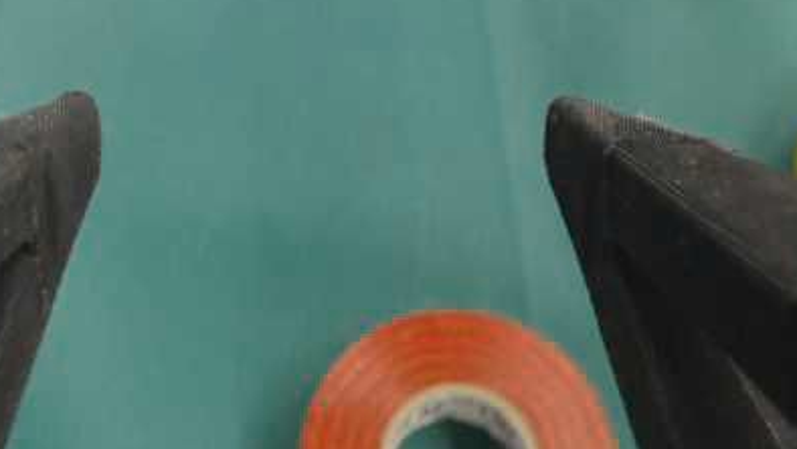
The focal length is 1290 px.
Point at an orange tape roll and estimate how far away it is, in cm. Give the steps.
Position in the image: (474, 367)
Opposite edges: (310, 411), (601, 411)
Size in the image = 601 − 310 = 291 px
Physical size ≈ 6.9 cm
Depth = focal length × physical size ÷ size in the image = 1290 × 6.9 ÷ 291 = 30.6 cm
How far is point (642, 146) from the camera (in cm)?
13.7
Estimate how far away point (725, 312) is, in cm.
11.1
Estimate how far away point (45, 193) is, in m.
0.143
